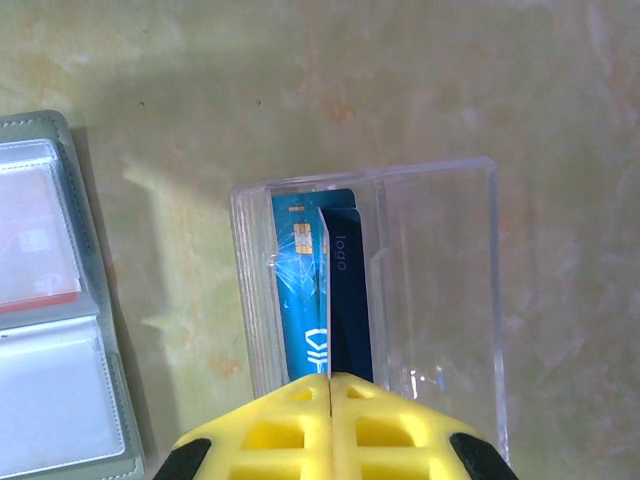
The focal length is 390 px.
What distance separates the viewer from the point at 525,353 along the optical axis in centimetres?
18.6

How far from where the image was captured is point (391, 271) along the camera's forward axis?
0.175 metres

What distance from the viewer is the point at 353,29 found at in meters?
0.163

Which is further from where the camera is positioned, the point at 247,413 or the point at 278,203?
the point at 278,203

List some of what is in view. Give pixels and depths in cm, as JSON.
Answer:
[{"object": "dark blue card", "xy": [352, 290], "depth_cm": 11.4}, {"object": "light blue card", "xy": [299, 290], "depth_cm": 13.8}, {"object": "tray", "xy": [439, 300], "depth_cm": 17.9}]

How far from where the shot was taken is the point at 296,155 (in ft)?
0.546

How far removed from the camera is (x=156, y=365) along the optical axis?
0.171m

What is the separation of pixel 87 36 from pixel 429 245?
166 mm

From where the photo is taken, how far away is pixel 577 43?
17.2 centimetres

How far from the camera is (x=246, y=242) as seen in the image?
168 mm

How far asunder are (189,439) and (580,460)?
217 millimetres

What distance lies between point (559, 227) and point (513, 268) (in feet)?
0.095

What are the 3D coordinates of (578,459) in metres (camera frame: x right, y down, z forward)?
(0.130, 0.111, 0.195)

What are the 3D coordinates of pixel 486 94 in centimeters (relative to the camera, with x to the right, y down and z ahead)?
(7.2, -6.4, 17.1)

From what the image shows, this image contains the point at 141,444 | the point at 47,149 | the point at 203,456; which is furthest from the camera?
the point at 141,444

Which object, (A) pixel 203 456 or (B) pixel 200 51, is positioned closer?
(A) pixel 203 456

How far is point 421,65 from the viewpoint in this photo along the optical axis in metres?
0.167

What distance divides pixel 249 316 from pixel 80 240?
75mm
